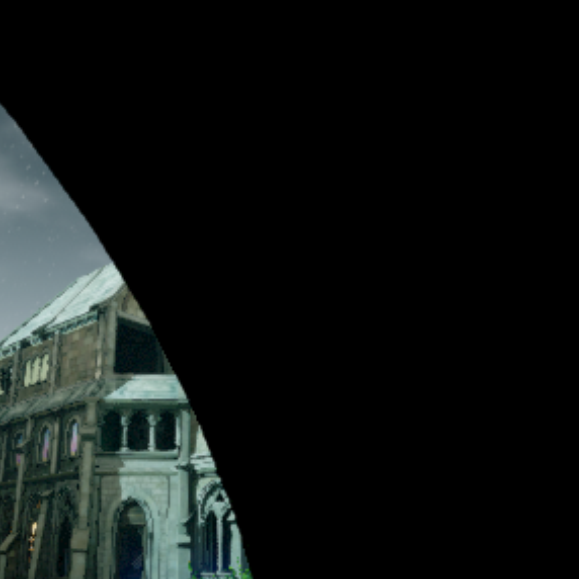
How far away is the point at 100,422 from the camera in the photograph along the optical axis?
31.1 meters

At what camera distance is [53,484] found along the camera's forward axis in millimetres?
30810

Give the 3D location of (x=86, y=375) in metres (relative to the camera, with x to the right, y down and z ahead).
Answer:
(-11.46, 4.78, 34.07)

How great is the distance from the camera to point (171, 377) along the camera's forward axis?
3358 cm

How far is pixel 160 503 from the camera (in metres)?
29.9

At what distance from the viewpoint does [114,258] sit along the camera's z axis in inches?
93.3

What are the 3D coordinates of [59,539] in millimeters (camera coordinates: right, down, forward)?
(-11310, 12106, 29627)

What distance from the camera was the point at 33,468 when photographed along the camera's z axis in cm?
3255

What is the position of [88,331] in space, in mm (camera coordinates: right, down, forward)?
(-11716, 2408, 35188)

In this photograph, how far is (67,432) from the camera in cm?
3161

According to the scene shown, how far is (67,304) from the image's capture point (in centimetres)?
3955

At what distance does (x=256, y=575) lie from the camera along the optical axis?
264 cm
